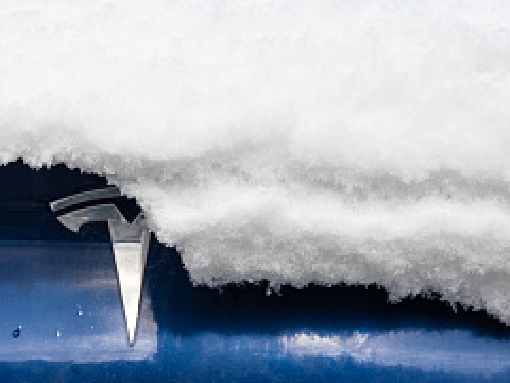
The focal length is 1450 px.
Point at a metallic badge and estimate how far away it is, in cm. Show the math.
Location: (122, 243)
Edge pixels: (86, 192), (137, 330)
Apparent size = √((137 - 86)² + (330 - 192)²) = 147 px
Physical size ≈ 7.9 cm
Distance from the camera = focal length · physical size / apparent size = 1450 · 7.9 / 147 = 77.9 cm
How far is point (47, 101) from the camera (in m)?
0.745
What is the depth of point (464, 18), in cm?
77.7
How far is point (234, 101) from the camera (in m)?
0.741
